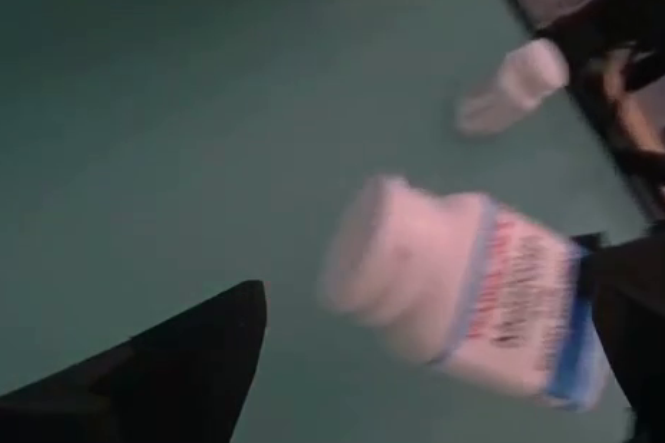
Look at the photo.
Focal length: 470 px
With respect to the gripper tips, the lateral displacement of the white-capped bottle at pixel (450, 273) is 7 millimeters right.
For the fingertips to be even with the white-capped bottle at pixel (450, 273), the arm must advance 19 millimeters.
